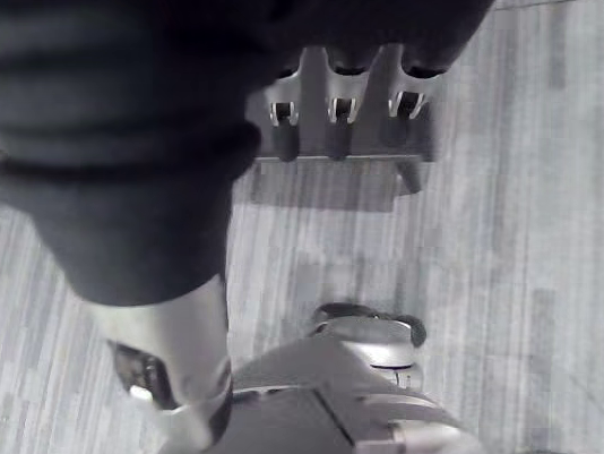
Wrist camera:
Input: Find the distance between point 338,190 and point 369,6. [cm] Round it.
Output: 63 centimetres
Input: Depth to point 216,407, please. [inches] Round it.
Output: 4 inches
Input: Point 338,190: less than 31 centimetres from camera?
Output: No
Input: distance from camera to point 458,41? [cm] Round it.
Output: 9 centimetres
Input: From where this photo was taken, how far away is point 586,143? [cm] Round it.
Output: 61 centimetres
